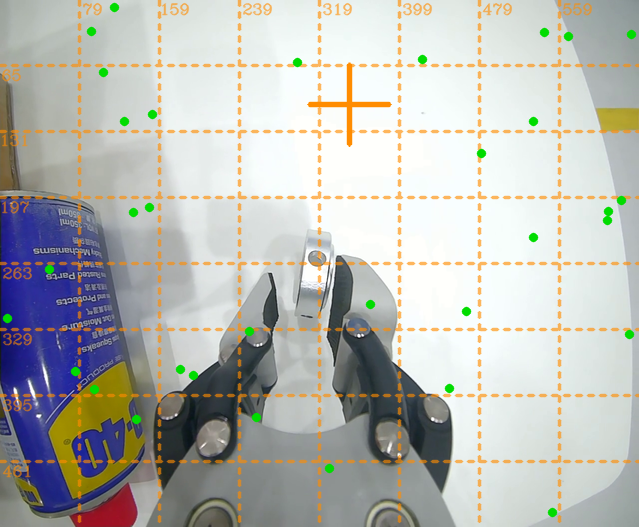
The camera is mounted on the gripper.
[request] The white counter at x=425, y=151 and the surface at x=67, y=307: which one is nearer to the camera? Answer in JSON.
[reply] {"value": "surface at x=67, y=307"}
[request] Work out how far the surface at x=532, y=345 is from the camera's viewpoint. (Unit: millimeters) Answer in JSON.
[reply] {"value_mm": 173}
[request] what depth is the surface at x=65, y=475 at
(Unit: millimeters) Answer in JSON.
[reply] {"value_mm": 101}
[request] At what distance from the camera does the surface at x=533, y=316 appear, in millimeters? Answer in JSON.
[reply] {"value_mm": 173}
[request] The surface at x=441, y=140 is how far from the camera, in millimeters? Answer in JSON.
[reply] {"value_mm": 170}
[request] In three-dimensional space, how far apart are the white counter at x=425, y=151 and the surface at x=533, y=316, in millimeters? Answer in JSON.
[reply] {"value_mm": 147}
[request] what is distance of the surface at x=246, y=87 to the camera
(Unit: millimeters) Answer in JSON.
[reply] {"value_mm": 163}
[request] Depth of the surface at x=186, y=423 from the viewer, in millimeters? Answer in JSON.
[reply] {"value_mm": 66}
